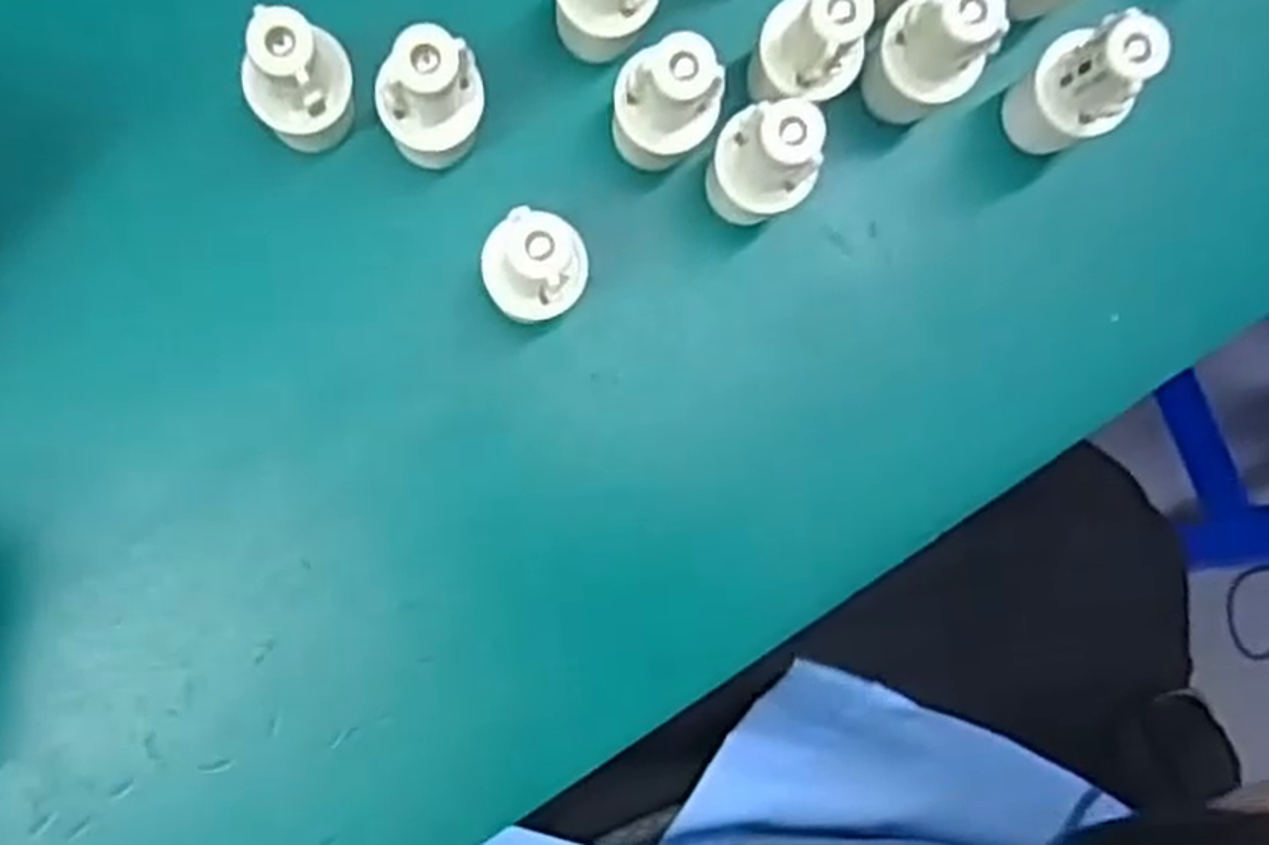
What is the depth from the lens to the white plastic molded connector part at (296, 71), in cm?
24.4
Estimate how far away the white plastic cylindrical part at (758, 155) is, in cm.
25.1
